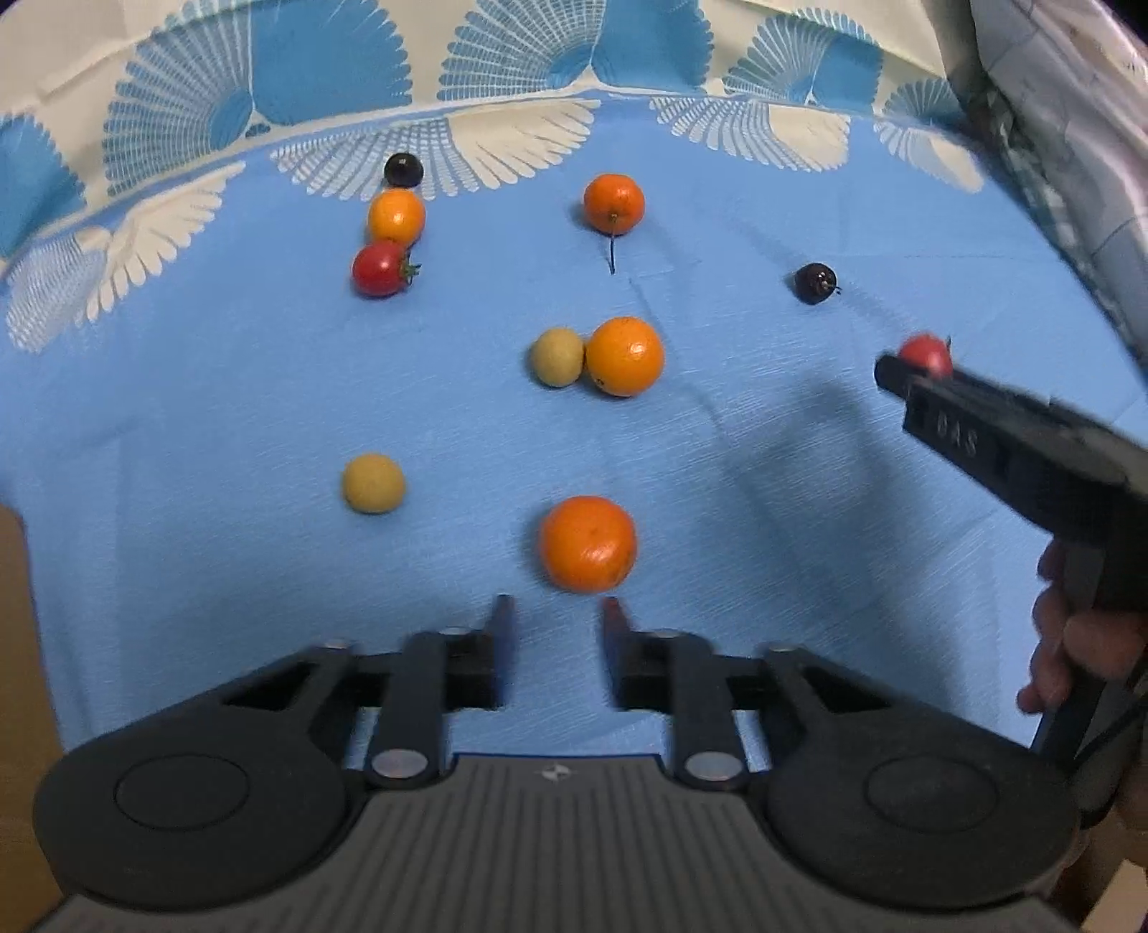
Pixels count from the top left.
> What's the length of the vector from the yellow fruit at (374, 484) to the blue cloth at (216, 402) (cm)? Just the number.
11.4
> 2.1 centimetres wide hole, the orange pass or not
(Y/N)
N
